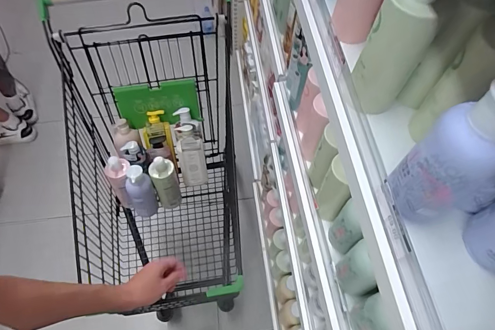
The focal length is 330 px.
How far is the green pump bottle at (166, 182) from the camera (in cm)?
106.8
